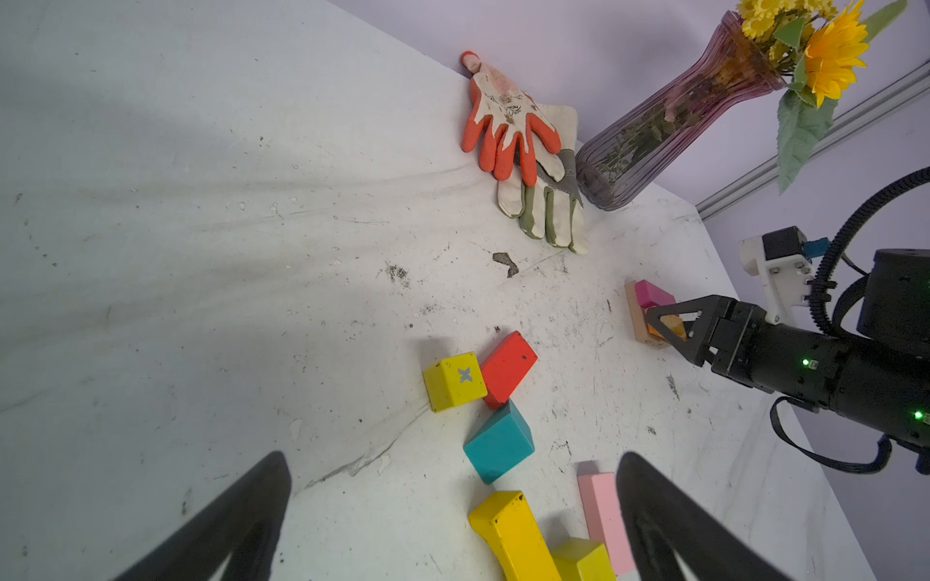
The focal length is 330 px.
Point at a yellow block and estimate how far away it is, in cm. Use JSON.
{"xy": [502, 519], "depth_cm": 19.3}
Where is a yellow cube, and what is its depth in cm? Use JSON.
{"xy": [453, 378], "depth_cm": 21.5}
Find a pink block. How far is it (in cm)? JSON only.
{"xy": [596, 485], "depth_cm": 25.7}
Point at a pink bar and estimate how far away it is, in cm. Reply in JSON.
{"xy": [650, 295], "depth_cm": 39.8}
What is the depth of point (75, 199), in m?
0.179
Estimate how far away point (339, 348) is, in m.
0.216
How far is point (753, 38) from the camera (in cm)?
31.1
